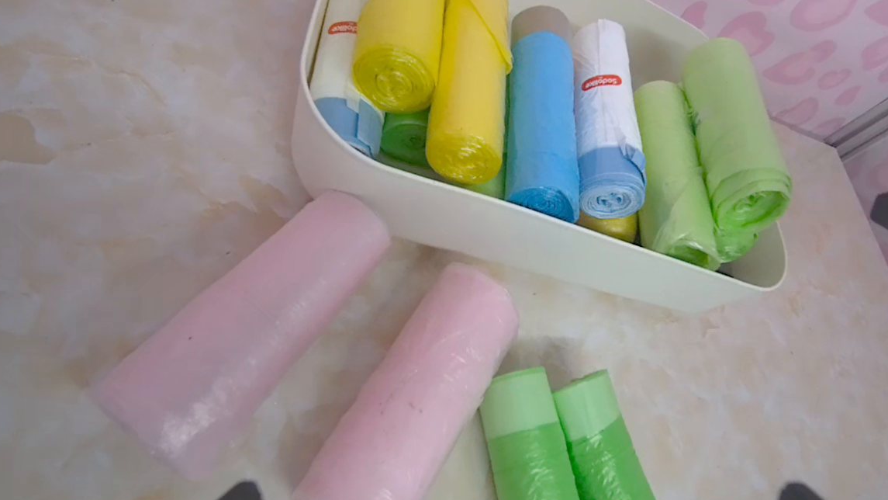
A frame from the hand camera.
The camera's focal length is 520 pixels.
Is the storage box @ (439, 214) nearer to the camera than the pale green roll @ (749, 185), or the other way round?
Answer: the storage box
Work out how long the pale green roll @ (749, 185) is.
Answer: 13.8cm
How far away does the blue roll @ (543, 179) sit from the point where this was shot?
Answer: 29.1cm
